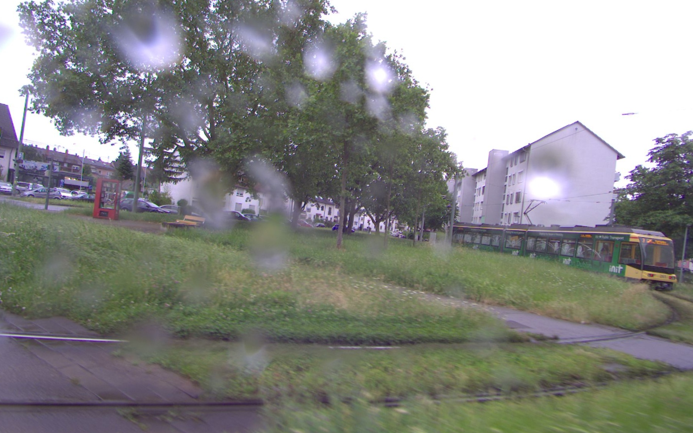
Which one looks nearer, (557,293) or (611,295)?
(557,293)

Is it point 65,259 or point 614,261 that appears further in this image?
point 614,261

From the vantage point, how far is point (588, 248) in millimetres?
24192

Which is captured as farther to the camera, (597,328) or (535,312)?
(535,312)

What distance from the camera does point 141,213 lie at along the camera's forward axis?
27923 mm

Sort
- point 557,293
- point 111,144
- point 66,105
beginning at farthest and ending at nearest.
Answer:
point 111,144, point 66,105, point 557,293

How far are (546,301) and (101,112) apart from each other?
2563 cm

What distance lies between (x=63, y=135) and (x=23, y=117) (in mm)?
29216

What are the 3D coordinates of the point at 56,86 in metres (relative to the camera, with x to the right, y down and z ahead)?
(-13.71, -5.89, 18.08)

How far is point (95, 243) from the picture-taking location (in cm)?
681

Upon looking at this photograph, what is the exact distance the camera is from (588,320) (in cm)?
828

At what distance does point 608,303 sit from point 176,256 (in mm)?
9902

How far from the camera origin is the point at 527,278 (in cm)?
1203

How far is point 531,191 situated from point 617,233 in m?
27.3

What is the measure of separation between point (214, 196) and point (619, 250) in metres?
27.4

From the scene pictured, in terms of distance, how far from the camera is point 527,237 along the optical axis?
3242 centimetres

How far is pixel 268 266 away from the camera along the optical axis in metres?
7.66

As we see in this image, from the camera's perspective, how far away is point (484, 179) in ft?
223

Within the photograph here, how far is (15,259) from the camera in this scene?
571cm

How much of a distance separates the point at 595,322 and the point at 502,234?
95.4 feet

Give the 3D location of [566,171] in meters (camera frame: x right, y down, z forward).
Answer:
(27.87, -5.48, 47.49)

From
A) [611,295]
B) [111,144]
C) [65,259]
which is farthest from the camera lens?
[111,144]

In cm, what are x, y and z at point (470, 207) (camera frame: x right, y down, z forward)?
(2448, -171, 7367)
